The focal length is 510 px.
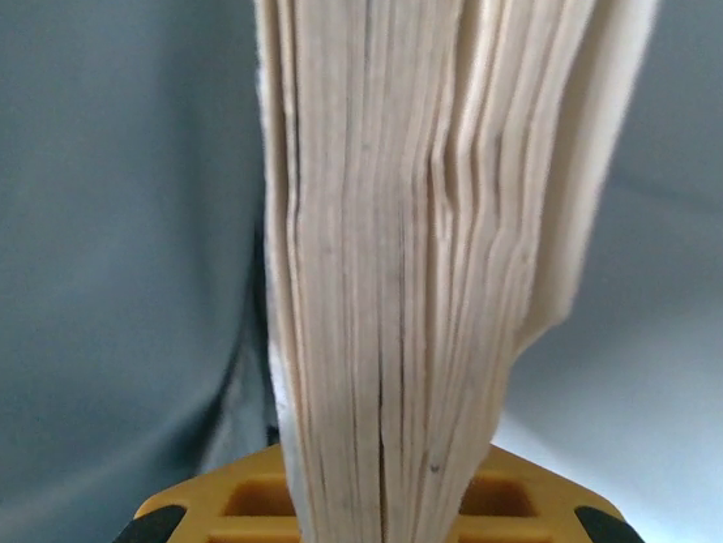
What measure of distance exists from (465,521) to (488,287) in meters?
0.028

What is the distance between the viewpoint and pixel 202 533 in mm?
59

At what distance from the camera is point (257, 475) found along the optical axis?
0.237ft

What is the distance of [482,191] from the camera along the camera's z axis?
2.19 inches

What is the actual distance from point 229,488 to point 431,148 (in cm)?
5.1

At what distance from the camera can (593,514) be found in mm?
61

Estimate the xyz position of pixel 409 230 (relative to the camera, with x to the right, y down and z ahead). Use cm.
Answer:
(0.5, -0.4, 5.5)

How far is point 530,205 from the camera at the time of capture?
0.057 m

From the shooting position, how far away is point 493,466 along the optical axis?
0.239ft

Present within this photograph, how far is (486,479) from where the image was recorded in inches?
2.81

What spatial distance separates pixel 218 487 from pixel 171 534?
0.034ft

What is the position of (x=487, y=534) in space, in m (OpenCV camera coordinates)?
(0.015, 0.031, 0.059)

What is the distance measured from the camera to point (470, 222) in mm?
56

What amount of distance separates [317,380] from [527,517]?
0.031 metres

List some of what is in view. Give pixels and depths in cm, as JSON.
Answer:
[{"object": "books", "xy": [406, 240], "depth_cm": 5.5}]
